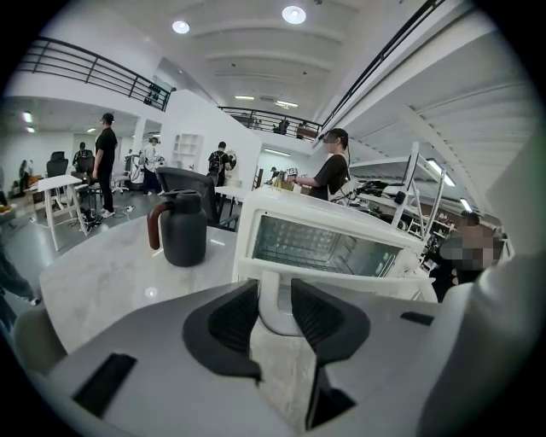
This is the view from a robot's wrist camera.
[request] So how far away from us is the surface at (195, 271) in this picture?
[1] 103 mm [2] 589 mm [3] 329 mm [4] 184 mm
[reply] [3]
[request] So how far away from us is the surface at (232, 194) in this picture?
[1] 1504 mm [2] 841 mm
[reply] [1]
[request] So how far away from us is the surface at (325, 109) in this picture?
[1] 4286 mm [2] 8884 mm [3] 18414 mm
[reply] [1]
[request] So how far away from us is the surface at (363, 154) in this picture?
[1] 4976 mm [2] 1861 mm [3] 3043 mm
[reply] [3]
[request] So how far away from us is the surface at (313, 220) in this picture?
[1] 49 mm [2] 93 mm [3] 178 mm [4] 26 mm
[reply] [3]
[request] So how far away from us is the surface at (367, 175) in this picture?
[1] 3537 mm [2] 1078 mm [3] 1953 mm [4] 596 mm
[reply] [3]
